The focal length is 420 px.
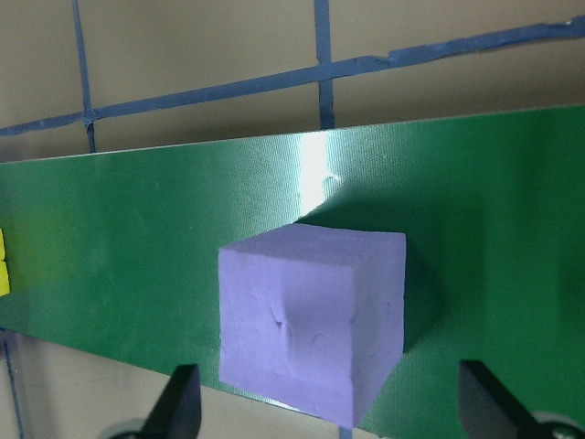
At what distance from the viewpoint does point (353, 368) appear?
139 mm

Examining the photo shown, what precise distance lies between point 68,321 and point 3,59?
0.310 m

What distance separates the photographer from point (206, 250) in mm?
244

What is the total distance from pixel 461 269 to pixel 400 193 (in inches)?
1.58

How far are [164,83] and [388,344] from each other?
27.3 centimetres

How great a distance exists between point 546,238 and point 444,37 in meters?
0.131

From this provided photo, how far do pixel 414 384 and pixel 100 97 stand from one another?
0.352 metres

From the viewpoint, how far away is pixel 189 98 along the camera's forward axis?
33.0 cm

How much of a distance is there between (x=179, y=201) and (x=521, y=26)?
206 mm

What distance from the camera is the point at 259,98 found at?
0.979 feet

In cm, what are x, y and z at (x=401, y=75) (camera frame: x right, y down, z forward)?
(6.2, -8.4, 24.7)

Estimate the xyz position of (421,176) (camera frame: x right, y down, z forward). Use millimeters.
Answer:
(53, -18, 177)

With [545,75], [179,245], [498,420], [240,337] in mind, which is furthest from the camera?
[179,245]

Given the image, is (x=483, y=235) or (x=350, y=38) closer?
(x=483, y=235)

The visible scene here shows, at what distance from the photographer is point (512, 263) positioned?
166mm

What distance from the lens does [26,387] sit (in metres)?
0.544

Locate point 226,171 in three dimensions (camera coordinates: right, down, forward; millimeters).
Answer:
(-38, -25, 228)

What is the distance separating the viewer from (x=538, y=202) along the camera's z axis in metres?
0.157

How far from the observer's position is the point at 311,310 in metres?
0.142

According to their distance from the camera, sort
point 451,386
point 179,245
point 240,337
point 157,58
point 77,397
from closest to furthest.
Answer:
point 240,337 < point 451,386 < point 179,245 < point 157,58 < point 77,397

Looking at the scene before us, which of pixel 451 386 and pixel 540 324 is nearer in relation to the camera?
pixel 540 324

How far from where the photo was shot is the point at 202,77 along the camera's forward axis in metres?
0.320

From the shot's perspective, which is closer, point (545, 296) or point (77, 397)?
point (545, 296)
